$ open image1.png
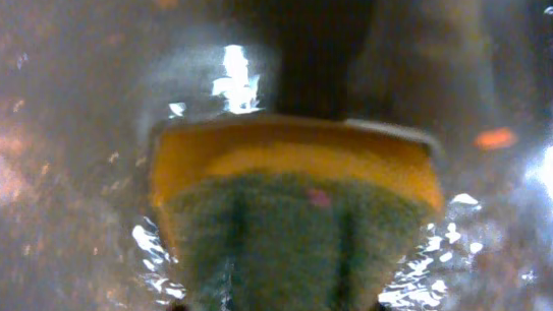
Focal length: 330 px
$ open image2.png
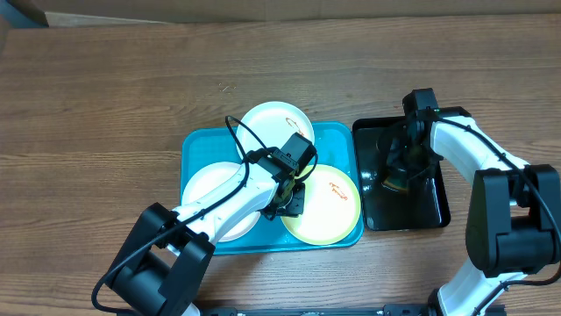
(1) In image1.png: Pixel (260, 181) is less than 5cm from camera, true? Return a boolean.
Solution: False
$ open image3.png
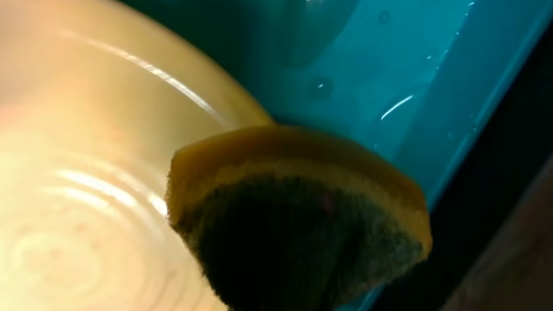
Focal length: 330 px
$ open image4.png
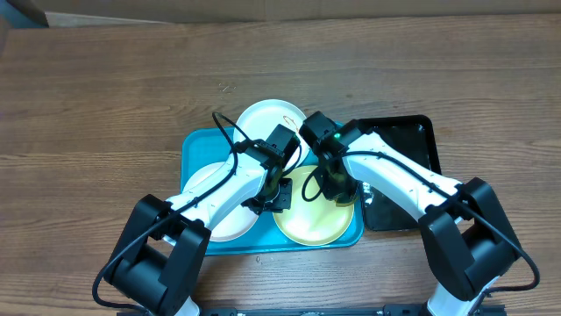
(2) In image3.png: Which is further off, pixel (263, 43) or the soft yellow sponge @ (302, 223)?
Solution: Pixel (263, 43).
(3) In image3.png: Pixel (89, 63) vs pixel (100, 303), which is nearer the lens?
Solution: Pixel (89, 63).
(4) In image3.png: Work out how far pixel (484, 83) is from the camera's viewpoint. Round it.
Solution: Roughly 10cm.
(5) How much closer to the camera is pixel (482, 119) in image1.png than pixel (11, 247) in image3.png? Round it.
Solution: 3cm.
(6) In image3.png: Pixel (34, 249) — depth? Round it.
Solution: Roughly 11cm.
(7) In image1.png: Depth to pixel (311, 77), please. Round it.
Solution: Roughly 7cm.
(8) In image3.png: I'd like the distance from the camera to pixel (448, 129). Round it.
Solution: Roughly 11cm.
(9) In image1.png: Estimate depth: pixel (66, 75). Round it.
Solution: Roughly 7cm.
